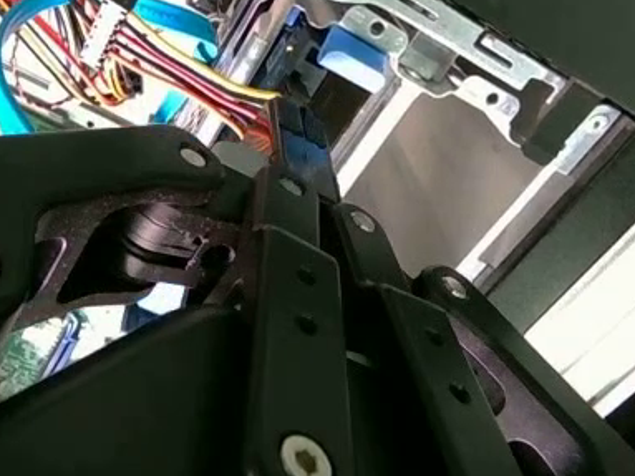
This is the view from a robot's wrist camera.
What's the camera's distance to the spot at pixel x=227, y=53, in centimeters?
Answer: Looks like 21.0 centimeters.
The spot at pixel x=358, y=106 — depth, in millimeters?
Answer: Estimated at 174 millimeters.
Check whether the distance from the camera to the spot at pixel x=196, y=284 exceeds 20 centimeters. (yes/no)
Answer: no
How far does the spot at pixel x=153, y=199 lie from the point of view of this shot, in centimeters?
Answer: Looks like 10.4 centimeters.
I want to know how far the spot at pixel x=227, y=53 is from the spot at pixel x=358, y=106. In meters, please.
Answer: 0.060 meters
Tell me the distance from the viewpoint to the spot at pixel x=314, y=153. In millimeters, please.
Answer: Roughly 148 millimeters.
